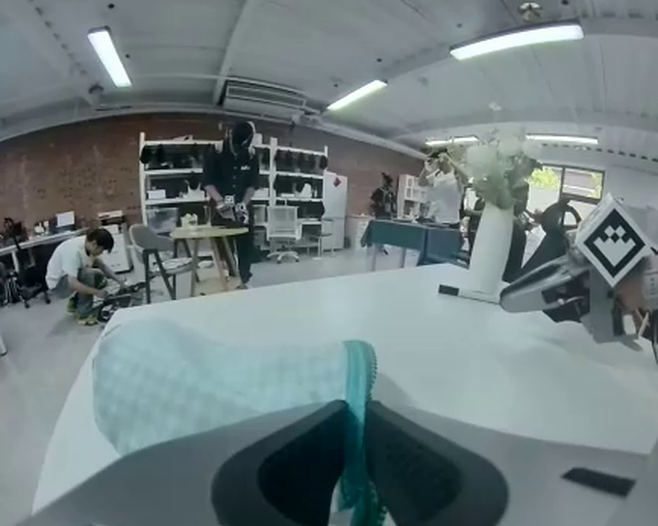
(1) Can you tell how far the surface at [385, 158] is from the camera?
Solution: 512.9 centimetres or so.
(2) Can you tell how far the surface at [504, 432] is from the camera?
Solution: 11.6 centimetres or so.
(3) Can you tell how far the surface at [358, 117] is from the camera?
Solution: 441.0 centimetres or so.
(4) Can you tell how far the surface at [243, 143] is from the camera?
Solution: 177.2 centimetres or so.
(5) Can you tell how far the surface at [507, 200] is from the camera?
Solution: 35.8 centimetres or so.
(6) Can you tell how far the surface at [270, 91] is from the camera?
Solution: 321.6 centimetres or so.
